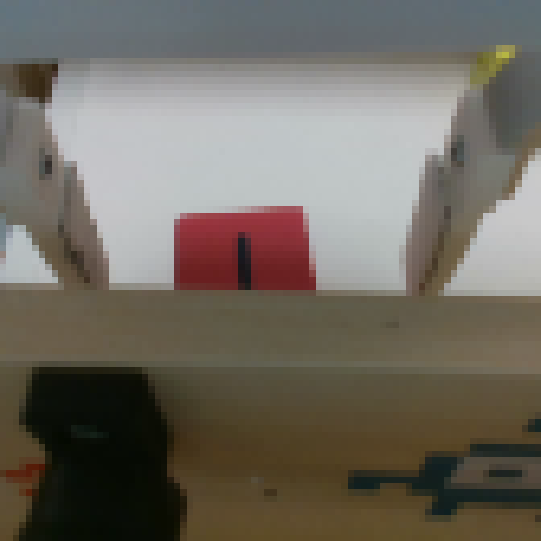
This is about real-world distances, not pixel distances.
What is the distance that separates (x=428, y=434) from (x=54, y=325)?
7.9cm

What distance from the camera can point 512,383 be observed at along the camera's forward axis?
12.1cm

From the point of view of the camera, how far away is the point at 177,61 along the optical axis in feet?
0.843

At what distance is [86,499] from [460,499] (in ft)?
0.333

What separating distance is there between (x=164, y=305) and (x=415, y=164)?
0.427ft

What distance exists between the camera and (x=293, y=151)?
0.232m

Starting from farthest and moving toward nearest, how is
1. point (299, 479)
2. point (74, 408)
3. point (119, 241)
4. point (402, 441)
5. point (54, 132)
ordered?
point (54, 132), point (119, 241), point (299, 479), point (402, 441), point (74, 408)

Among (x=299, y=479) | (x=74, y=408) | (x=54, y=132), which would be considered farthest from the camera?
(x=54, y=132)

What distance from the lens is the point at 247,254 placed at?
0.167m

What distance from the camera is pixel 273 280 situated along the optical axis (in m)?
0.163

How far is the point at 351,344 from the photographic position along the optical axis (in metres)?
0.120

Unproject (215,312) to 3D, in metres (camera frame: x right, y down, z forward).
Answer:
(-0.011, 0.007, 0.123)

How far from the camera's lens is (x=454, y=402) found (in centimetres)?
12.9

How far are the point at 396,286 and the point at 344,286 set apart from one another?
1.5 centimetres

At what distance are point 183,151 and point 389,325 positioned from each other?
0.133 meters

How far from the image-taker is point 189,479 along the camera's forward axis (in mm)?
171

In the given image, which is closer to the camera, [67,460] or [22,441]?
[67,460]

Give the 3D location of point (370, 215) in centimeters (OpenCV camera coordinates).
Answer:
(3.0, -1.8, 21.6)

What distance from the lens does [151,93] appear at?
0.248 meters

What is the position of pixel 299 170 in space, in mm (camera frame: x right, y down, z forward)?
(7, -34, 227)

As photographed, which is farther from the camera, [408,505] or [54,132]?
[54,132]

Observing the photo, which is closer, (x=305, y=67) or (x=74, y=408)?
(x=74, y=408)

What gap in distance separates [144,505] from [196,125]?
14.9cm
